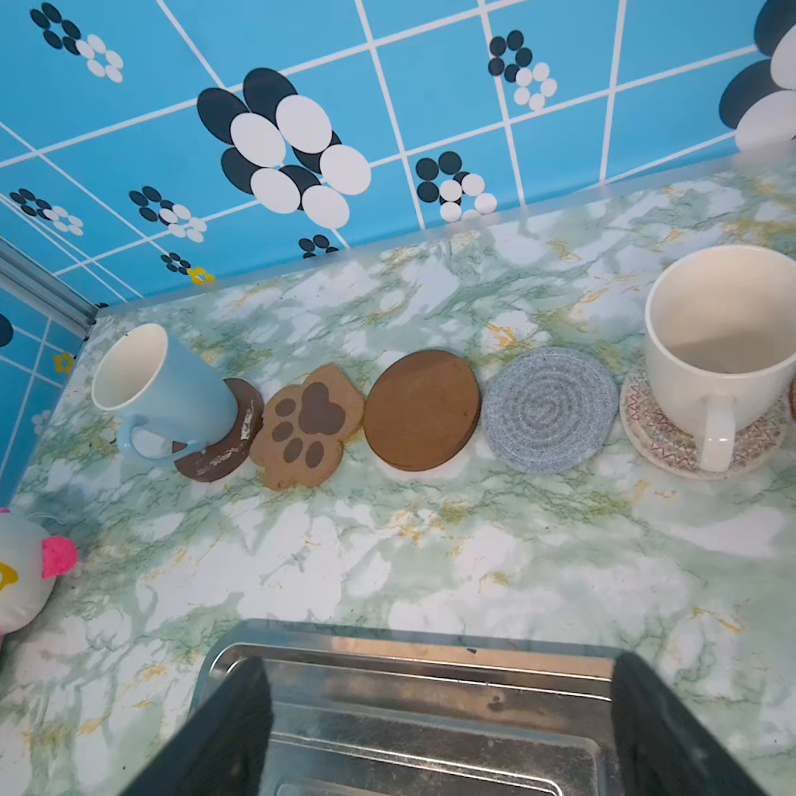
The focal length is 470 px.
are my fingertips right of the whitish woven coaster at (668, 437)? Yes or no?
no

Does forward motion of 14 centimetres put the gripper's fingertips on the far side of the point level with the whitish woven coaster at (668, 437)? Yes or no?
no

